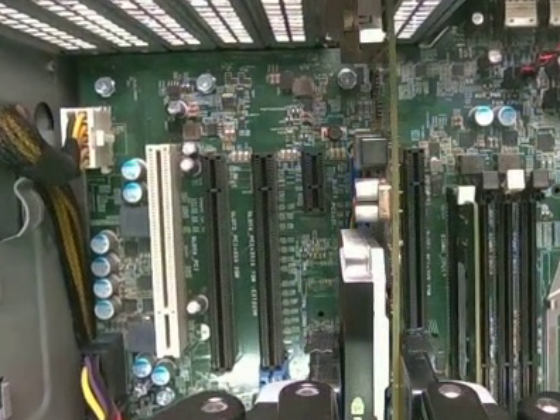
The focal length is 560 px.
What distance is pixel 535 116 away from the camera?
0.224 m

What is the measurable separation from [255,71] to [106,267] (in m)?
0.101

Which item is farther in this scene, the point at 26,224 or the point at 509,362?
the point at 509,362

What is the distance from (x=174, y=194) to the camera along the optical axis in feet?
0.761

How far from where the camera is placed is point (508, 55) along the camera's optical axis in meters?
0.222

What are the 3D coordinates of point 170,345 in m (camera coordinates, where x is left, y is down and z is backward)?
(0.044, 0.054, -0.233)

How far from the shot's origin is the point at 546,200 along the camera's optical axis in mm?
228

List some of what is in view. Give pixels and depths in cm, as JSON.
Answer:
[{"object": "gpu", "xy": [364, 301], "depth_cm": 12.9}, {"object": "green motherboard", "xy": [282, 116], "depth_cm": 23.2}]

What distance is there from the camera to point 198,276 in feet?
0.791

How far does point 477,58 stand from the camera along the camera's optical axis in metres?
0.224

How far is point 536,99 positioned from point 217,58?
135 millimetres

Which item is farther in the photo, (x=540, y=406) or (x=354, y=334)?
(x=354, y=334)

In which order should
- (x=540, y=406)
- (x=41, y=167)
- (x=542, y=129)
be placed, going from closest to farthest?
1. (x=540, y=406)
2. (x=41, y=167)
3. (x=542, y=129)

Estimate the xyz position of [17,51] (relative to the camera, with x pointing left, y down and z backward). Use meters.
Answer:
(0.092, -0.056, -0.202)

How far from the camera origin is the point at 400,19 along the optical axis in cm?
18.0

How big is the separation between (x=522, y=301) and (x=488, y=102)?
86 mm

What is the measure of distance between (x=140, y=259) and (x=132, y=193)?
29mm

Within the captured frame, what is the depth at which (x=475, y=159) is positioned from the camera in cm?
22.5
